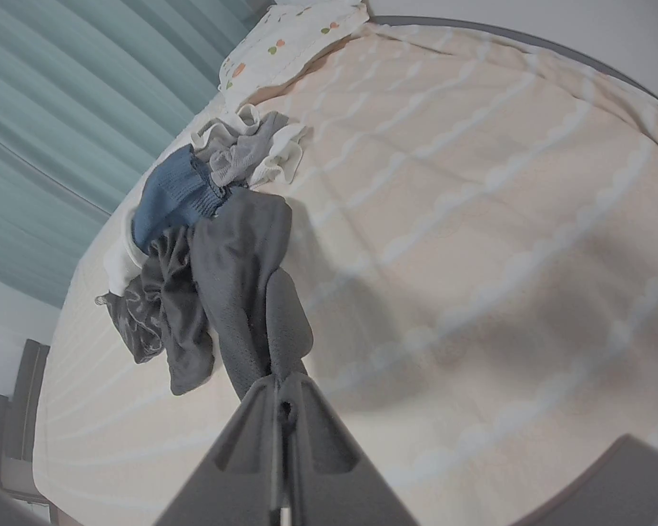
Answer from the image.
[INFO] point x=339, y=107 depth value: 34.9 cm
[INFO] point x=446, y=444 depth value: 13.5 cm
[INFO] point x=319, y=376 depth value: 19.4 cm
